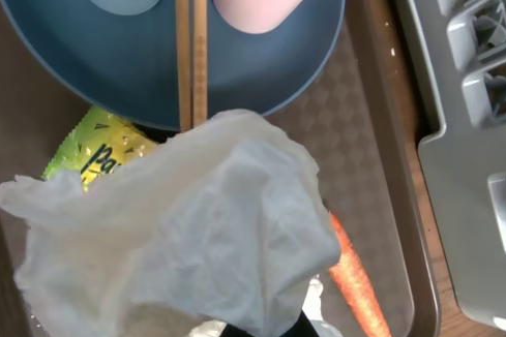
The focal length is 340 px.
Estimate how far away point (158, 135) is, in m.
0.23
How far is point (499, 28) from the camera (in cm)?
27.6
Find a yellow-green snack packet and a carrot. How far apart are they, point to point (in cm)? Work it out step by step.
Yellow-green snack packet: pixel (105, 143), depth ≈ 20.9 cm
Carrot: pixel (349, 275), depth ≈ 23.9 cm
Gap across the image ≈ 18.3 cm
Depth gap = 23.9 - 20.9 = 3.0 cm
Straight-line distance = √(gap across the image² + depth gap²) = √(18.3² + 3.0²) = 18.5 cm
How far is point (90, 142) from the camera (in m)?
0.21
